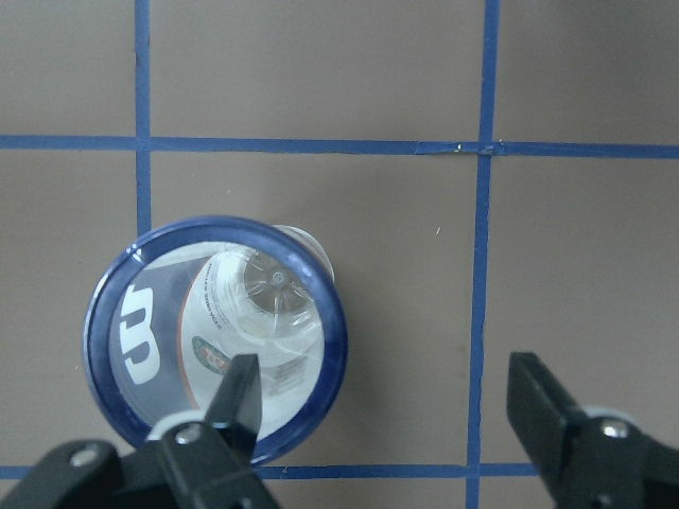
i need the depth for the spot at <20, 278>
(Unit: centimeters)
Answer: Somewhere near 34.9 centimeters.
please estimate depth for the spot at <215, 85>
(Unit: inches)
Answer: 13.7 inches.
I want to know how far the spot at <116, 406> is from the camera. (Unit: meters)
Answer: Around 0.180 meters.
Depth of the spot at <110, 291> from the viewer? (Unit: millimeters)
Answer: Roughly 177 millimeters from the viewpoint.
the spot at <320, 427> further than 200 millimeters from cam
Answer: yes
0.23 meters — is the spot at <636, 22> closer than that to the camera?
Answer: no
